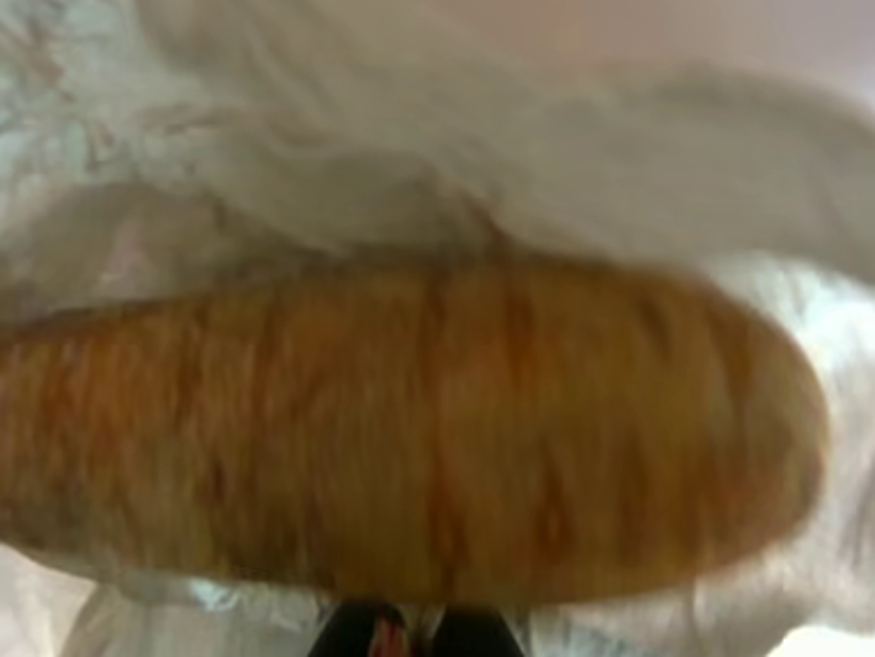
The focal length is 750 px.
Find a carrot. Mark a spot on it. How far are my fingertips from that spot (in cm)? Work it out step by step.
Where the fingertips would meet: at (409, 583), depth ≈ 9.5 cm
Carrot: at (504, 433), depth ≈ 7.4 cm
Forward = object depth - fingertip depth = 7.4 - 9.5 = -2.1 cm
Right of the fingertips ≈ 1.0 cm
Down from the fingertips ≈ -2.3 cm
Straight-line distance = √(forward² + right² + down²) = √((-2.1)² + 1.0² + (-2.3)²) = 3.3 cm
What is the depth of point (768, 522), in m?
0.083
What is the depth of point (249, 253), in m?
0.081
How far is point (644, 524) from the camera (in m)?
0.078
